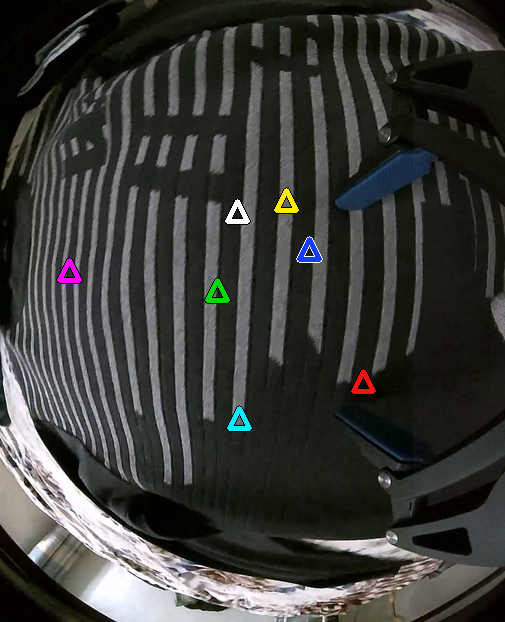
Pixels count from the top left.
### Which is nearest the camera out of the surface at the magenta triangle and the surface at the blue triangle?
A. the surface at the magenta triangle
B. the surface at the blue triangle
B. the surface at the blue triangle

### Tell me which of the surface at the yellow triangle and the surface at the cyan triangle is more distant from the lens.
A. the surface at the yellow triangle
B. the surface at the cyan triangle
B. the surface at the cyan triangle

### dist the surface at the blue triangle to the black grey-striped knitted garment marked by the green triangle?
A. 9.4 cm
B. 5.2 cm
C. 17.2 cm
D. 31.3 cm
B. 5.2 cm

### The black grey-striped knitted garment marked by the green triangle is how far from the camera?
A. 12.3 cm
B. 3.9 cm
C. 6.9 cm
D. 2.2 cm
A. 12.3 cm

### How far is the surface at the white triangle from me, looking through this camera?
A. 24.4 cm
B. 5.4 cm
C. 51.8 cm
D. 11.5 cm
D. 11.5 cm

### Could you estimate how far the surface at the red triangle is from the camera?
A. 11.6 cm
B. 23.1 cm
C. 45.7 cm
A. 11.6 cm

